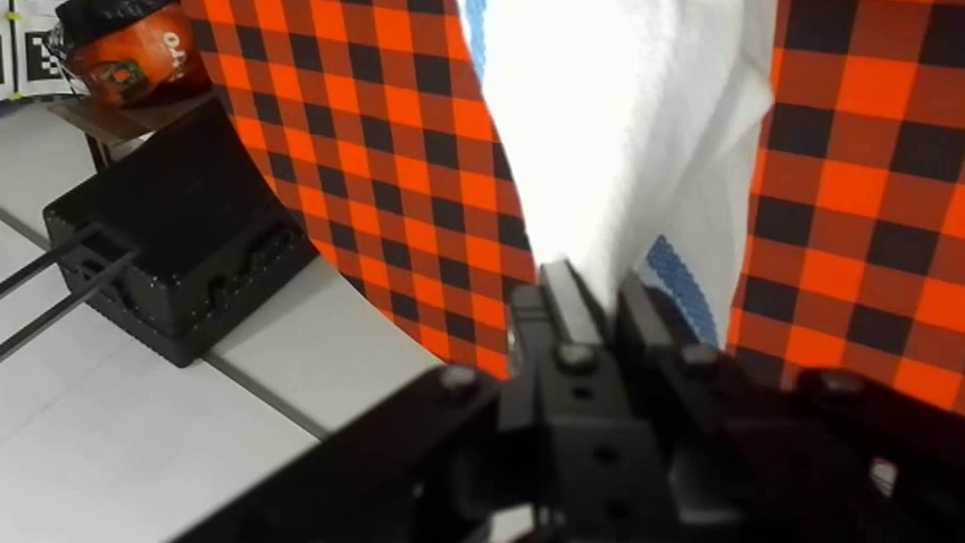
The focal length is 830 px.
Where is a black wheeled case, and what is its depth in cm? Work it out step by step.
Location: (179, 236)
Opposite edges: (59, 198), (164, 357)
Apparent size = √((164 - 59)² + (357 - 198)²) = 191 px
Real size ≈ 41.7 cm
Distance = focal length · real size / apparent size = 830 · 41.7 / 191 = 181.2 cm
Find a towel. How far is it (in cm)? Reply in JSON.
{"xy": [612, 21], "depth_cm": 16.6}
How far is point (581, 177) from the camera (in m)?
0.170
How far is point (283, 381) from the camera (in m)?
1.849
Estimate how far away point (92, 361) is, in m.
1.824
